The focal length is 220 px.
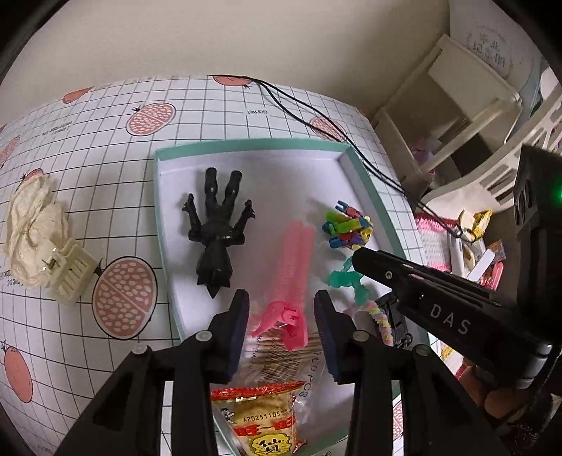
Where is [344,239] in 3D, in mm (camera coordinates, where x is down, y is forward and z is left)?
(-2, 195, -60)

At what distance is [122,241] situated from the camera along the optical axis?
0.499 feet

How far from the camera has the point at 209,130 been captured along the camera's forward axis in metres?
0.223

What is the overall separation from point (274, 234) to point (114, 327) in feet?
0.548

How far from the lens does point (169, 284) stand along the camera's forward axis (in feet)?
0.438

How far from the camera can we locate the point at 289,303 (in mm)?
135

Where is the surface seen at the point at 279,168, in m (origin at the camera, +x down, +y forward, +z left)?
(-0.081, 0.230, 0.000)

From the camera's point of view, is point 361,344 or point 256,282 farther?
point 256,282

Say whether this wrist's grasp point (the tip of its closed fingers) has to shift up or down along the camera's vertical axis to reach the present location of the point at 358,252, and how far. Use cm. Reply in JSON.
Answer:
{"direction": "up", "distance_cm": 2.6}

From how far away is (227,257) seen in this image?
0.509ft

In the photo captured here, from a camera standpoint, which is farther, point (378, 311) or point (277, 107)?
point (277, 107)

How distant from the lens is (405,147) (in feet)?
1.176

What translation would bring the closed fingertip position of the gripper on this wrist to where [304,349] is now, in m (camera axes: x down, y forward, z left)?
(0.044, 0.012, -0.018)

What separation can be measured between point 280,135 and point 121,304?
259 millimetres

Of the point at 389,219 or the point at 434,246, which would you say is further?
the point at 434,246

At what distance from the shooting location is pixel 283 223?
0.207 meters

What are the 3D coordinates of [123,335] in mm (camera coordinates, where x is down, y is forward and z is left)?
(76, 127, 125)

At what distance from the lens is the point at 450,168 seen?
49.3cm

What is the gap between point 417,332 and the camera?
201mm

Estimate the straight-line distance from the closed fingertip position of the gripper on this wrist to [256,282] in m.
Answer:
0.052

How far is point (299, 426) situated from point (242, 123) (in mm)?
340

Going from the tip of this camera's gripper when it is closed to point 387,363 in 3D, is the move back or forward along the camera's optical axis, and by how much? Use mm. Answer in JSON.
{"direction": "back", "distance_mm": 65}

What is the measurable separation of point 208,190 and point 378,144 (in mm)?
325

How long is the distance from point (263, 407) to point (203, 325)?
8.0 centimetres

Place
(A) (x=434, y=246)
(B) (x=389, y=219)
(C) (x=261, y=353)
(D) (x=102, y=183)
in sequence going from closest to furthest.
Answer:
(C) (x=261, y=353) → (D) (x=102, y=183) → (B) (x=389, y=219) → (A) (x=434, y=246)

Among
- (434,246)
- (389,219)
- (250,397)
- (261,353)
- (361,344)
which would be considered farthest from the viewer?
(434,246)

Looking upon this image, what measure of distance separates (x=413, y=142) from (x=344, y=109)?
0.318 meters
